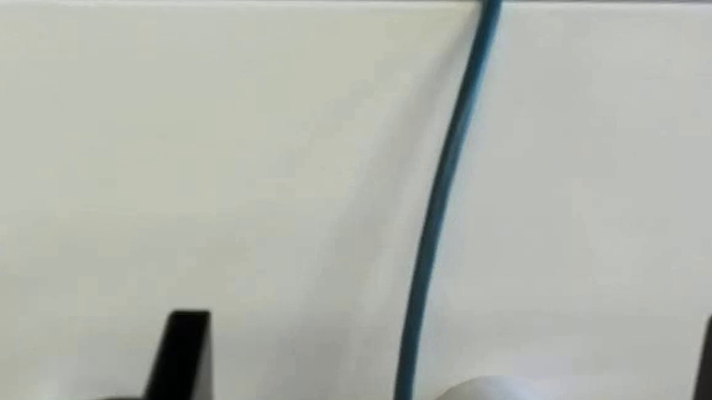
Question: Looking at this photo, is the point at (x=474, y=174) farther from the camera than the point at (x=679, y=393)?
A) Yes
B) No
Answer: B) No

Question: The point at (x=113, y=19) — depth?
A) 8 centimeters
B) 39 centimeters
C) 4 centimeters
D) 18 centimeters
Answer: B) 39 centimeters

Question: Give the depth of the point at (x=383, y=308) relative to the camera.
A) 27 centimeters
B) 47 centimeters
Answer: B) 47 centimeters

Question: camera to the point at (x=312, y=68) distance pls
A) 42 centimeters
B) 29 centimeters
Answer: A) 42 centimeters

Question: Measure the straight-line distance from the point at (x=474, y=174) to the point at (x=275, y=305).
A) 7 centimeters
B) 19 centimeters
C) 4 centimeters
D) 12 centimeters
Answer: D) 12 centimeters

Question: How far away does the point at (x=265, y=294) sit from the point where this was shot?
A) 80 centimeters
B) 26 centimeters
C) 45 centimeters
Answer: C) 45 centimeters

